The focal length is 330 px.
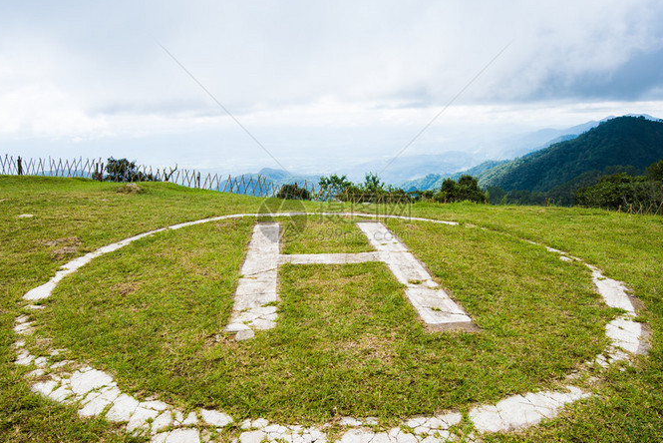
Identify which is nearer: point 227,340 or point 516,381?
point 516,381

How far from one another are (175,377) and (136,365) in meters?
0.52

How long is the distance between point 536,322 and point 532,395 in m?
1.55

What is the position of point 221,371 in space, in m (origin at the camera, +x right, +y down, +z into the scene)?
(-1.10, 1.51, 3.35)

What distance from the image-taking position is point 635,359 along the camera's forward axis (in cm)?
360

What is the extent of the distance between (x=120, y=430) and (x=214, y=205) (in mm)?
10598

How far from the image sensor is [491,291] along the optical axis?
208 inches

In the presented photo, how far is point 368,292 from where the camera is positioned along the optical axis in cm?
520

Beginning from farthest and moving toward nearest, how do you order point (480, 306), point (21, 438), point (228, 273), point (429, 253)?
point (429, 253)
point (228, 273)
point (480, 306)
point (21, 438)

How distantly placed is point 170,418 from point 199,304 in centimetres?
205

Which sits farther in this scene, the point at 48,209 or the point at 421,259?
the point at 48,209

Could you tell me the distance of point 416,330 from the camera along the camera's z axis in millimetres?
4127

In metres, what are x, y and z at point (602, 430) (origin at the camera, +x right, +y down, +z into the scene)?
(2.21, 1.70, 2.69)

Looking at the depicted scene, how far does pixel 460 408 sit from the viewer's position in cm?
293

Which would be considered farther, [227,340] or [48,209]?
[48,209]

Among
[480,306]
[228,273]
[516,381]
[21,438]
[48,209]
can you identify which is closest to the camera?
[21,438]

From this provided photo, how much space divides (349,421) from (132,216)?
364 inches

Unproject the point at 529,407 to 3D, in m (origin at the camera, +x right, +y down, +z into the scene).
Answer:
(1.77, 1.66, 2.94)

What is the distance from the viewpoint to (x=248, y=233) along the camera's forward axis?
334 inches

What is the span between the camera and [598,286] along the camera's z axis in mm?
5547

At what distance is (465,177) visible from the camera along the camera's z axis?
41068mm

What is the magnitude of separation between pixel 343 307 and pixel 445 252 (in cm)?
330

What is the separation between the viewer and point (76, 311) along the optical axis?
4.42m
